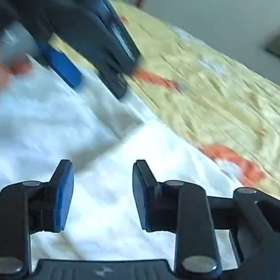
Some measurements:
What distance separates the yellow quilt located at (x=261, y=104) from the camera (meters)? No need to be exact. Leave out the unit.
0.60
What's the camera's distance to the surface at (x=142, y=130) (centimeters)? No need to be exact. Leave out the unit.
30
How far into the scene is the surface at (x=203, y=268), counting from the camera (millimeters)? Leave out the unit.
61
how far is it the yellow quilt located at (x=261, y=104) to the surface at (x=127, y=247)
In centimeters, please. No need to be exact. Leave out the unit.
47
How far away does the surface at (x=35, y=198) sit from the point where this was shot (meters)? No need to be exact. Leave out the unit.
0.09
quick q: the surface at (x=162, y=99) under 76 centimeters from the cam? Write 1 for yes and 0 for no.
1
